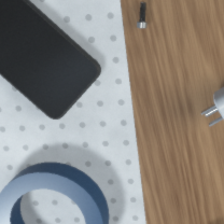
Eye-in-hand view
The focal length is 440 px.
<question>Tell me how far into the scene the phone at 17,40 sits, measured from the camera. Reply in plain English.</question>
<answer>Looks like 41.3 centimeters.</answer>
<question>What's the range from the camera to the spot at 182,72? Reply in plain English.</question>
<answer>Looks like 39.6 centimeters.</answer>
<question>Tell me which of the spot at 107,173 and the bolt at 142,16 sits nearer to the lens. Reply in plain English.</question>
<answer>Going with the bolt at 142,16.</answer>
<question>The spot at 54,36 — depth? Reply in plain English.</question>
<answer>Roughly 40.4 centimeters.</answer>
<question>Report the depth value at the spot at 75,192. Reply in plain English.</question>
<answer>The spot at 75,192 sits about 43.0 centimeters away.</answer>
<question>how far is it the phone at 17,40 to the bolt at 142,16
Reply in plain English.</question>
<answer>Roughly 11.7 centimeters.</answer>
